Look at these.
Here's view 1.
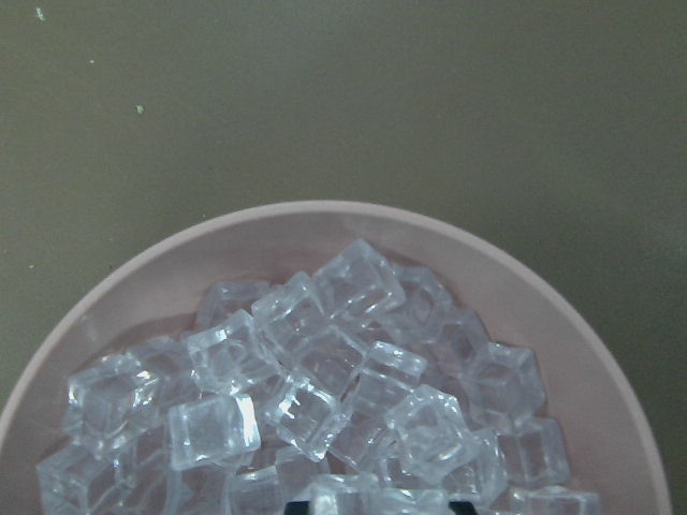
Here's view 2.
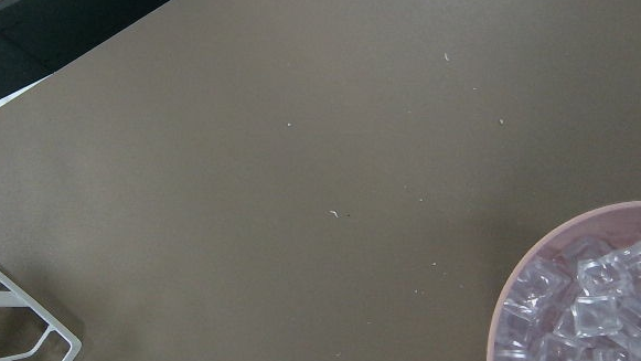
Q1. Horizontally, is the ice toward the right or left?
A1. right

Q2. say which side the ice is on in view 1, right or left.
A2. left

